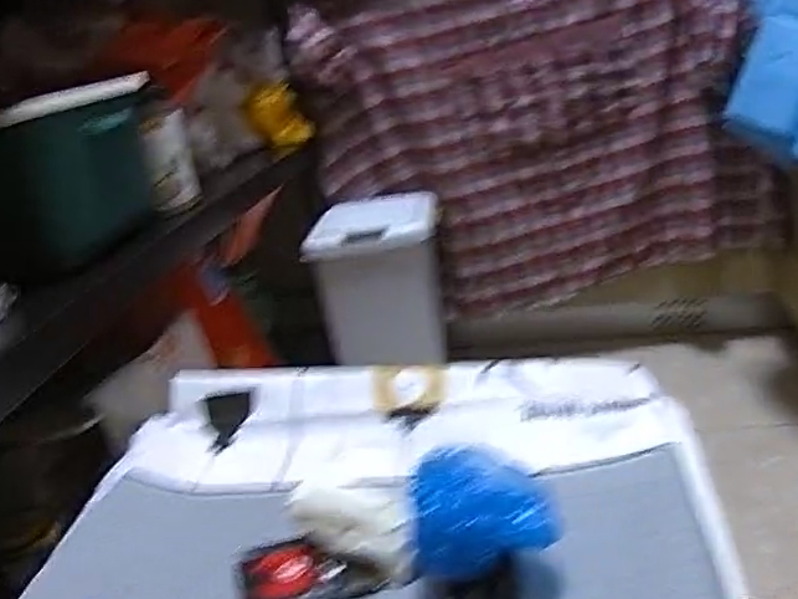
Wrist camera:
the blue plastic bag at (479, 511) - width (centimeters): 7.8
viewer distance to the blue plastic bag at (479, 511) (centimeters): 41.4
